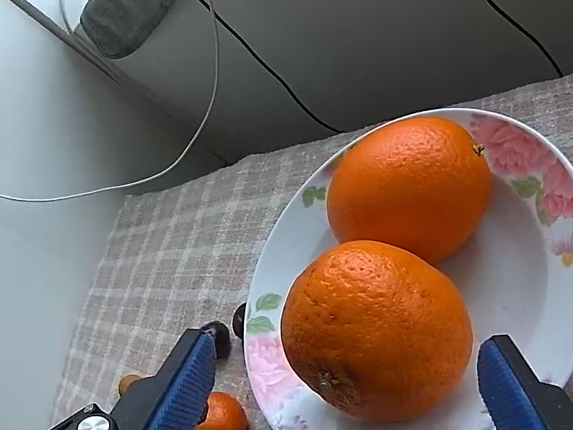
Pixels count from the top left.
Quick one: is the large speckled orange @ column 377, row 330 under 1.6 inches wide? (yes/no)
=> No.
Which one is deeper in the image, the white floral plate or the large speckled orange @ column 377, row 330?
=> The white floral plate is the more distant one.
